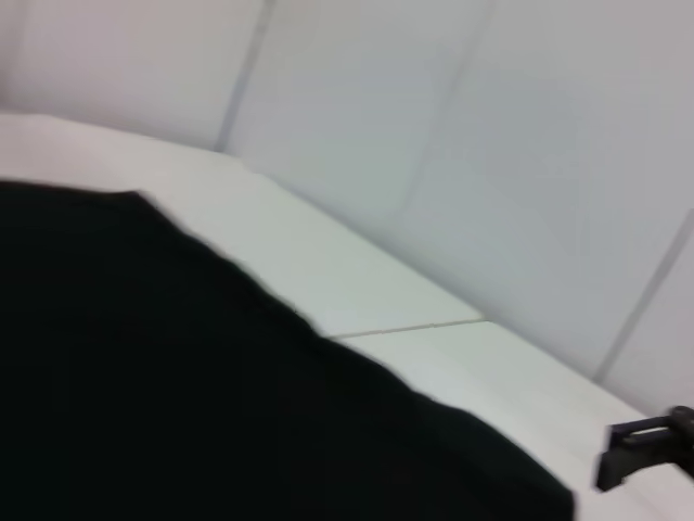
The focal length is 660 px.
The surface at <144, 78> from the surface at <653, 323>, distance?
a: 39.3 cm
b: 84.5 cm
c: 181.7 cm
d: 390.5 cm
b
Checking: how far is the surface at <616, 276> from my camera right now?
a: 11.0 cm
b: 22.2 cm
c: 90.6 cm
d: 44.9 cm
c
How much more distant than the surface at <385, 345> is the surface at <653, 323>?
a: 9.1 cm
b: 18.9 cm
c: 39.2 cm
b
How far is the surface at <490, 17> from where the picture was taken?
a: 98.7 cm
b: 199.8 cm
a
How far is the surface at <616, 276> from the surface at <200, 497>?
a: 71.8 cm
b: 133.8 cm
a
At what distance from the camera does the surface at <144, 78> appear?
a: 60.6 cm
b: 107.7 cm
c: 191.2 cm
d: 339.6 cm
b
